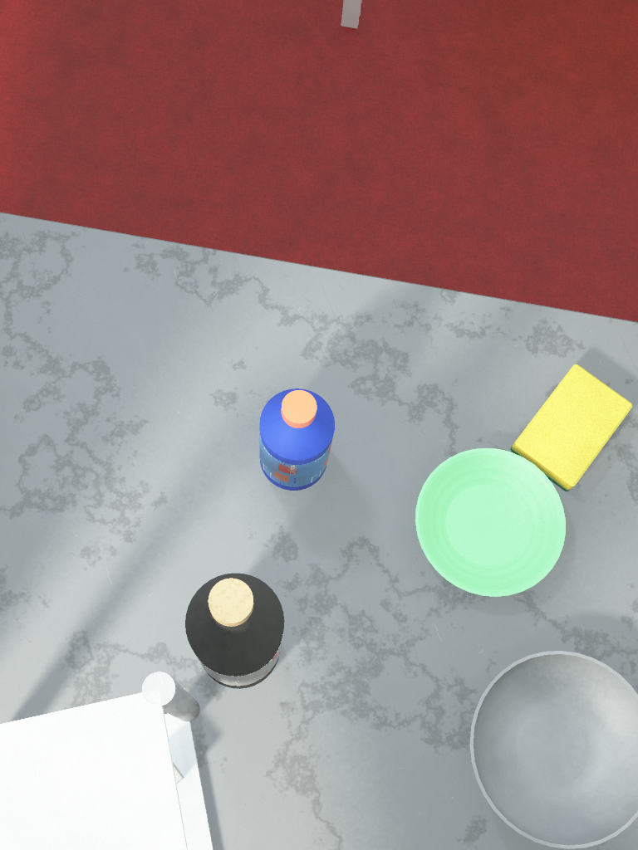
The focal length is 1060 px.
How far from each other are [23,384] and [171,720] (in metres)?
0.36

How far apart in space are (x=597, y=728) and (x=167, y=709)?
0.45m

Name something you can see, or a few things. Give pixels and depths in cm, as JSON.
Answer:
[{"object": "plate", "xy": [490, 522], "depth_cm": 103.8}, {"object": "bowl", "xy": [558, 749], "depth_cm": 97.7}]

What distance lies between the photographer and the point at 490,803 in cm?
92.3

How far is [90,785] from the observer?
676mm

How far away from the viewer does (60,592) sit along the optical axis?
3.283ft

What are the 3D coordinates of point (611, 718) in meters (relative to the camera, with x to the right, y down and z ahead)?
(0.269, 0.270, 0.979)

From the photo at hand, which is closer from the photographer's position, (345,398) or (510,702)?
(510,702)

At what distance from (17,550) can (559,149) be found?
158.9cm

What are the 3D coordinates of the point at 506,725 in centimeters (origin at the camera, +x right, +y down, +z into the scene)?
(17.3, 27.7, 98.0)

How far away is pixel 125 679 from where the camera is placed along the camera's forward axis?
0.98m

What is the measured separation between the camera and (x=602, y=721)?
983mm

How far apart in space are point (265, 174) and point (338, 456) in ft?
4.04

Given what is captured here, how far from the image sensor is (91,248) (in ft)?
3.64

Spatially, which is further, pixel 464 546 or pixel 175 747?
pixel 464 546

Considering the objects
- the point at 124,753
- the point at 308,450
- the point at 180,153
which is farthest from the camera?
the point at 180,153

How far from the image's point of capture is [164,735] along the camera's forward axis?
0.69 m

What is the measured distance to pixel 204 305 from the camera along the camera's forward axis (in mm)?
1096
